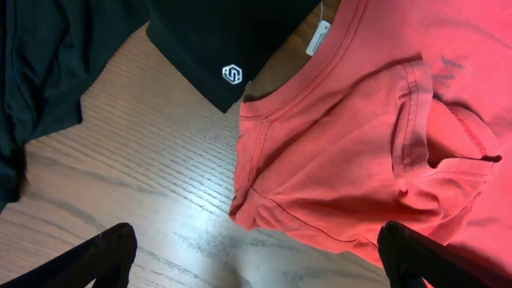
Input: find the forward offset of the black garment at pixel 200,32 from the fingertips along the gripper's pointing direction
Give it in cm.
Output: 17.6
Input: Forward distance along the gripper's pointing direction, fingertips to the small white logo at pixel 232,74, in cm?
Output: 16.8
Input: Required end-effector translation to the white tag at pixel 318,38, in cm? Positive means left and down and forward.
Output: (-5.6, -5.5, 18.8)
Input: What translation, sideways and vertical only, points the jaws at the black garment at pixel 200,32, in cm? Use signs: + is left and down.
Output: (5.0, -6.0)
Input: Relative to my fingertips, how far to the side is the small white logo at pixel 232,74, in cm? Count left as positive.
Output: 2.3
